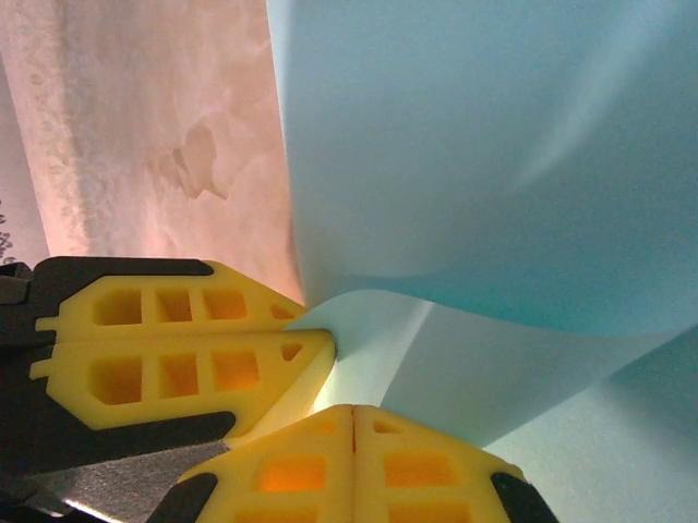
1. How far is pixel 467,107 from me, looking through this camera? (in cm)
The depth is 7.5 cm.
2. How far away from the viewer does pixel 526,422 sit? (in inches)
The depth is 3.2 in.
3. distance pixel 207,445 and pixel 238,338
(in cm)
My estimate is 2.5 cm.
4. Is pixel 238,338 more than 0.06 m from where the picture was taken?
Yes.
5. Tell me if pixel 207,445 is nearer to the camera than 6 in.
Yes.
